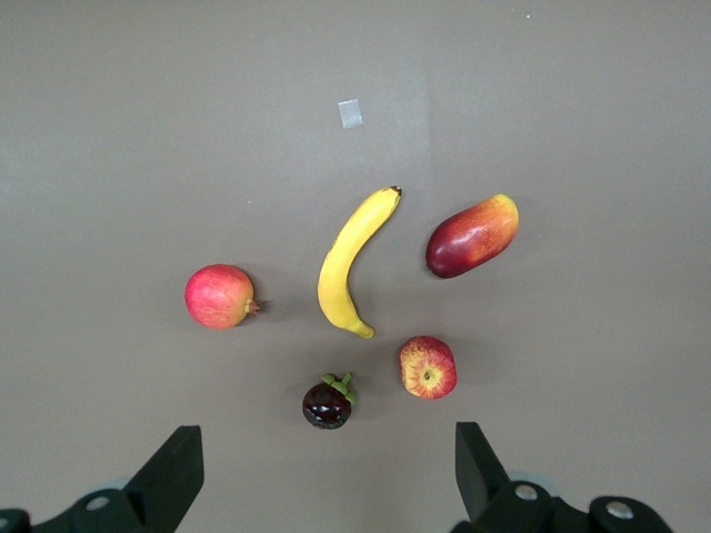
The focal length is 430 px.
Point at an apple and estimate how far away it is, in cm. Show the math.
Position in the image: (428, 369)
Endpoints: (422, 337), (432, 398)
Size in pixels = sqrt((432 - 422)^2 + (398 - 337)^2) = 62 px
True size ≈ 7.2 cm
Depth = focal length * true size / size in pixels = 430 * 7.2 / 62 = 49.9 cm
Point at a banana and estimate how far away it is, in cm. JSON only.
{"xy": [337, 269], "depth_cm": 50.6}
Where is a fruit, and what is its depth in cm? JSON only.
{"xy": [327, 406], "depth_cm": 52.3}
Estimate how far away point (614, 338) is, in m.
0.55
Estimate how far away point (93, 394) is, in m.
0.59
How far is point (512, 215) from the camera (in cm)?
48.5
